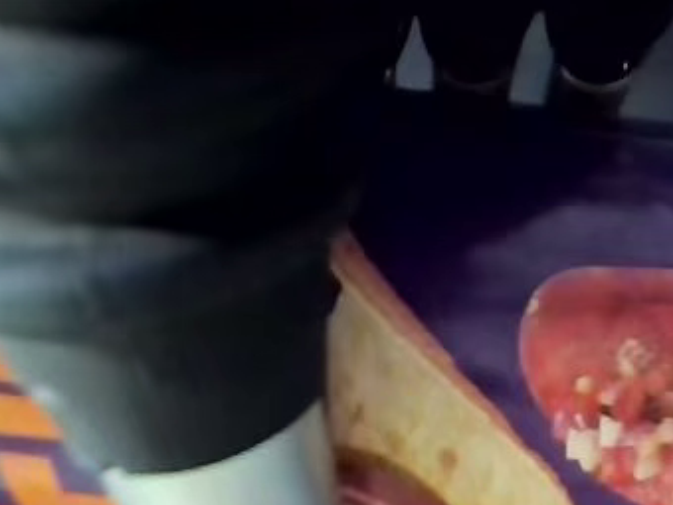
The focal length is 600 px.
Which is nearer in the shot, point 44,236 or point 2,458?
point 44,236

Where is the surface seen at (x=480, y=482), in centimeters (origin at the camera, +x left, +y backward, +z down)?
(-2.3, -9.0, 3.6)

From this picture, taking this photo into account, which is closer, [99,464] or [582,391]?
[99,464]

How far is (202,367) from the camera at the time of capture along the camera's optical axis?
0.189 ft

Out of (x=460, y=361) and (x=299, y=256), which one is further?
(x=460, y=361)

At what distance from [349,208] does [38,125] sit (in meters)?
0.029

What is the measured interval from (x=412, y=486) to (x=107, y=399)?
0.051 m

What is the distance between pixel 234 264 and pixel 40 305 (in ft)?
0.056

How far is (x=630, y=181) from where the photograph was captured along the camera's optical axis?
8.5 cm

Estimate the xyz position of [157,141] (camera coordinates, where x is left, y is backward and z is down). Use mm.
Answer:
(14, -49, -9)

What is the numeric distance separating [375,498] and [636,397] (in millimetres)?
43

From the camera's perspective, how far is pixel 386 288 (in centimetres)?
8.2

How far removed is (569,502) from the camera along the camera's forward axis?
0.294ft

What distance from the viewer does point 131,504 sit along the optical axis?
65mm

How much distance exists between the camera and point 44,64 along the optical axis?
0.048 m

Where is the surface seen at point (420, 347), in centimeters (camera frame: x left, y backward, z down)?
(-1.3, -8.6, 1.4)

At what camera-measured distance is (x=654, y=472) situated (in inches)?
3.52

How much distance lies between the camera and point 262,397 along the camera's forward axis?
2.39 inches

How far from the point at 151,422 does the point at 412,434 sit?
0.139 feet

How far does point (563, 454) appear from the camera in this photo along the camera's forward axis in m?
0.089
